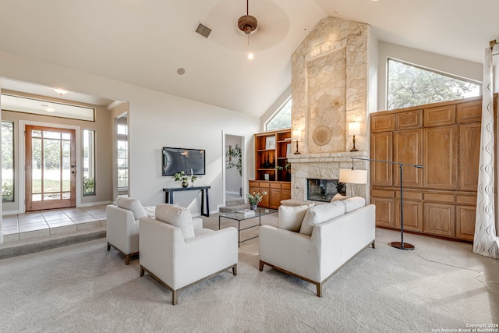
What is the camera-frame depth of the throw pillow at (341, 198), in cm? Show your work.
Edges: (330, 200), (349, 197)
True span parallel to the image plane ≈ 30.4 cm
Span in pixels = √((349 − 330)² + (200 − 197)²) = 19 px
Focal length ≈ 230 px
Depth = focal length × true span ÷ span in pixels = 230 × 30.4 ÷ 19 = 368.0 cm
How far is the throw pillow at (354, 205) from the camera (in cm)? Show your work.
Edges: (344, 205), (365, 201)
True span parallel to the image plane ≈ 29.4 cm
Span in pixels = √((365 − 344)² + (205 − 201)²) = 21 px
Depth = focal length × true span ÷ span in pixels = 230 × 29.4 ÷ 21 = 322.0 cm
